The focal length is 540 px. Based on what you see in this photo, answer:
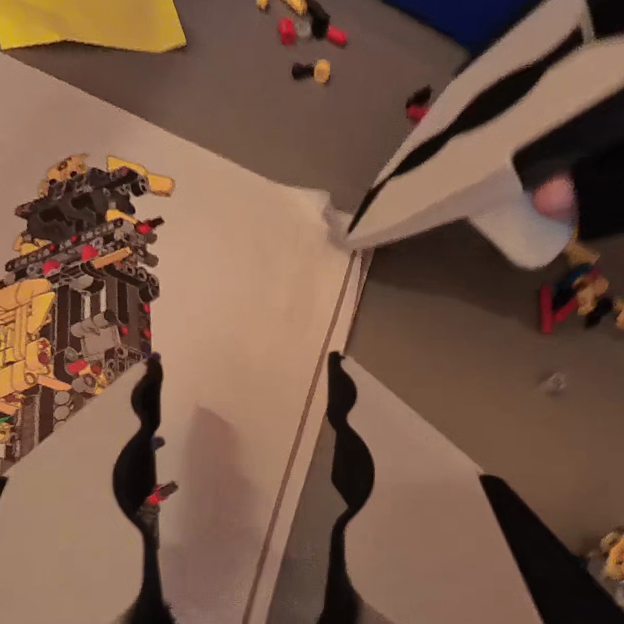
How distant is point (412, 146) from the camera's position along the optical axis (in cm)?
21.4

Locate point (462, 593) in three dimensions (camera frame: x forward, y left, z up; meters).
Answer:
(0.069, -0.020, -0.038)

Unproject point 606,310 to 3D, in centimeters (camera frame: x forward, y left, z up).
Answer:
(27.5, -13.6, -0.5)

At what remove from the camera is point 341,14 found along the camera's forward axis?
0.310m

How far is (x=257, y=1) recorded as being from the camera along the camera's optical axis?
11.31 inches

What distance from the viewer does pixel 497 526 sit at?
0.082 m

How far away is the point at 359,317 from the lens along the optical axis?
0.764 ft

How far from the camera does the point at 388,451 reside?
9.8cm

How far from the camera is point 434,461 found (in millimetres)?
96

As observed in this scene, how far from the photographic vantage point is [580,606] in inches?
2.72

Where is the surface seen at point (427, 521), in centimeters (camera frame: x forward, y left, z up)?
(8.2, -1.8, -3.3)

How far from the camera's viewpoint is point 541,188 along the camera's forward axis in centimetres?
19.2
